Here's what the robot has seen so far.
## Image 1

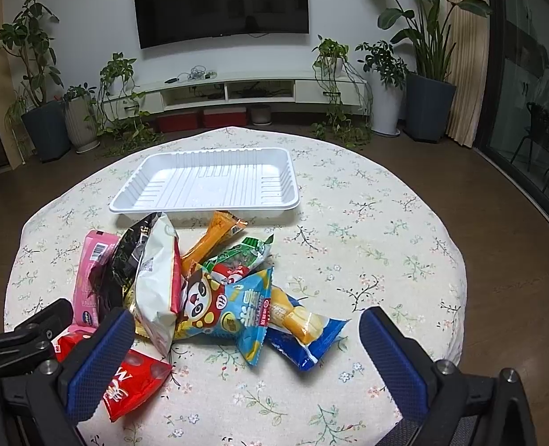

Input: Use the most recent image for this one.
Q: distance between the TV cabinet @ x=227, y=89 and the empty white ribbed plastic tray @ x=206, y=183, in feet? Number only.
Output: 5.4
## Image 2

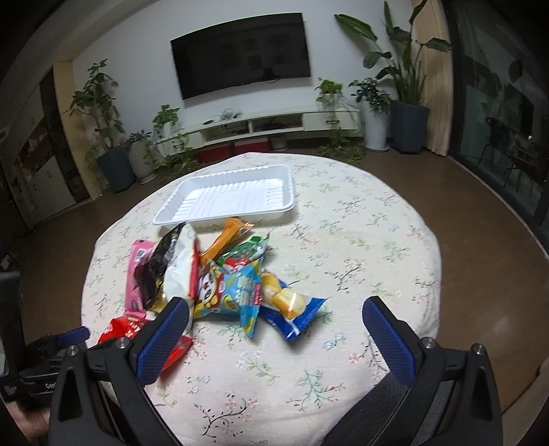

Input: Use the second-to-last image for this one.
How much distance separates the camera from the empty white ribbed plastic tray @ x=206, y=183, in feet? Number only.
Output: 1.5
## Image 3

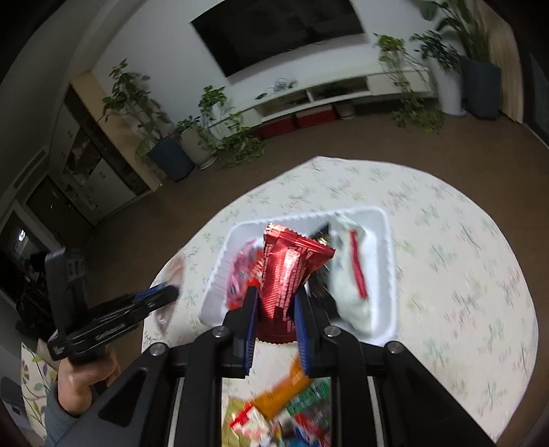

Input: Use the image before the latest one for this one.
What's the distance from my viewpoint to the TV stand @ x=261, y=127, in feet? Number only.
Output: 6.2
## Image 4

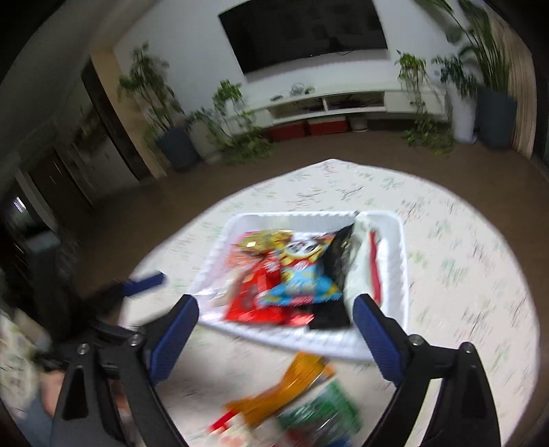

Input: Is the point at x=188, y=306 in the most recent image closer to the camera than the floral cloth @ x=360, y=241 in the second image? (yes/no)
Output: Yes
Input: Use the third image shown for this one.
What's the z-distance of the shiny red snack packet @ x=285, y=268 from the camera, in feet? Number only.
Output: 0.4
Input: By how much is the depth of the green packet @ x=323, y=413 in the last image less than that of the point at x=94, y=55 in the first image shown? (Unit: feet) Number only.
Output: 4.8
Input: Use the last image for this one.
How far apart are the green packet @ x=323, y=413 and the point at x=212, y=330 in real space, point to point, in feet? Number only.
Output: 0.6
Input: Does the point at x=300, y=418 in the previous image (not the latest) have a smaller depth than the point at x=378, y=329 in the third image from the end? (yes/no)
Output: No
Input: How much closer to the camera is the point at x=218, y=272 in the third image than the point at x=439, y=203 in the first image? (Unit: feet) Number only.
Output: 3.1
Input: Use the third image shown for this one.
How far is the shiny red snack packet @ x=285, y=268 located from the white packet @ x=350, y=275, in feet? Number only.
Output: 0.5
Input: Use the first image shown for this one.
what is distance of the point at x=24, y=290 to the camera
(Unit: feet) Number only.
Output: 0.8
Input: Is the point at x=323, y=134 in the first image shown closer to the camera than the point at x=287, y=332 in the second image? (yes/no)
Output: No
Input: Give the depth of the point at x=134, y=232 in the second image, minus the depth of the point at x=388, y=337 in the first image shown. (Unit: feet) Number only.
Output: 1.0
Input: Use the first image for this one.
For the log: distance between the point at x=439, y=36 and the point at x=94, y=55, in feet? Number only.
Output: 9.0
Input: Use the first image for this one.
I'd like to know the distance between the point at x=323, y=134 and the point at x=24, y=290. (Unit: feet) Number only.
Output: 6.3
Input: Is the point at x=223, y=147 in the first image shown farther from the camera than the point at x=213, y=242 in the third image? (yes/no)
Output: Yes
